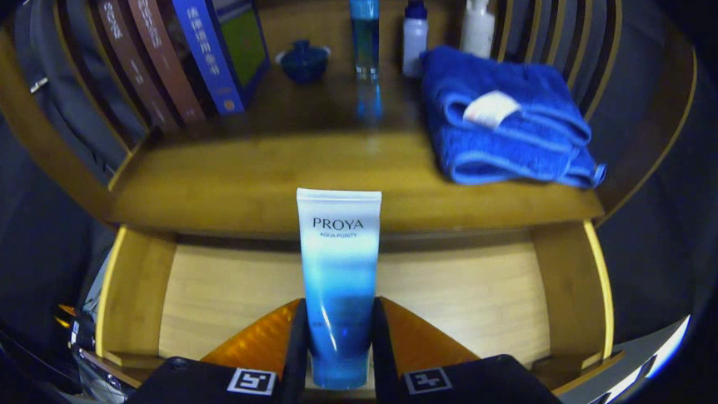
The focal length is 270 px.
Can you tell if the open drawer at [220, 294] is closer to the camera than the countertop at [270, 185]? No
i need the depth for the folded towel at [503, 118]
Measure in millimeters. 197mm
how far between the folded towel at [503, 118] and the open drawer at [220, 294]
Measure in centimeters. 38.1cm
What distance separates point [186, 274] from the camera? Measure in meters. 0.311m
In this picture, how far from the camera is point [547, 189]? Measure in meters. 0.218m
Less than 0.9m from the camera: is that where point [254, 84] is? Yes
